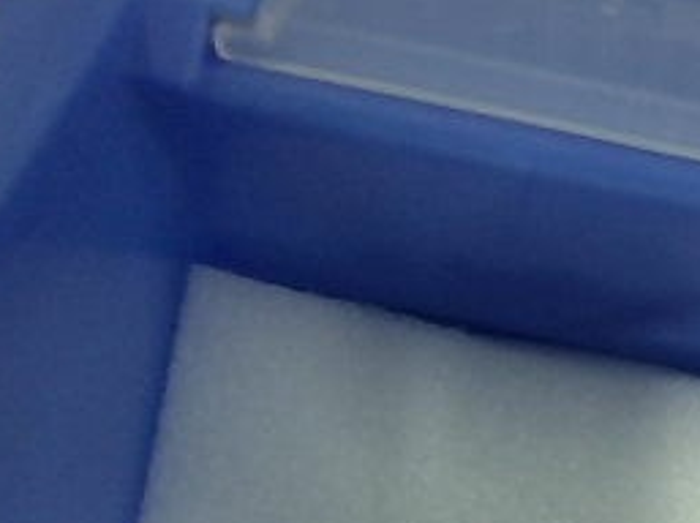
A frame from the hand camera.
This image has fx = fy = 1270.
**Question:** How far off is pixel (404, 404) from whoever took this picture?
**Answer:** 185 mm.

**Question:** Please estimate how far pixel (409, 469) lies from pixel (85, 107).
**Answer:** 74 mm.

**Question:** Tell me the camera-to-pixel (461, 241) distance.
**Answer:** 165 mm.

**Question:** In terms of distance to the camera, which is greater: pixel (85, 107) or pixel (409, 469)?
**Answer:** Pixel (409, 469).

